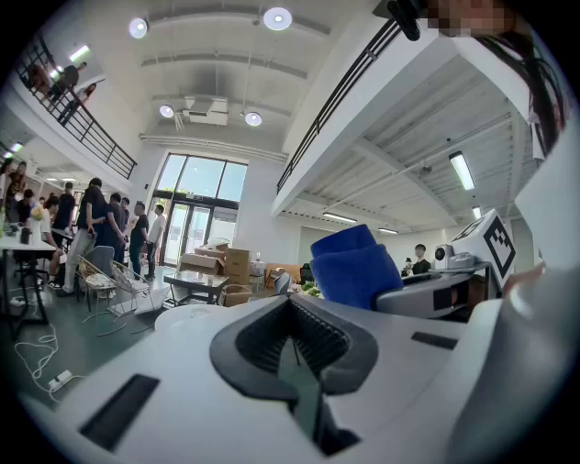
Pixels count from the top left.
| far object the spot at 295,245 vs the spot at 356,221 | The spot at 295,245. |
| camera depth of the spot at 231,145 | 14 ft. |
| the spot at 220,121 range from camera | 12 ft. |
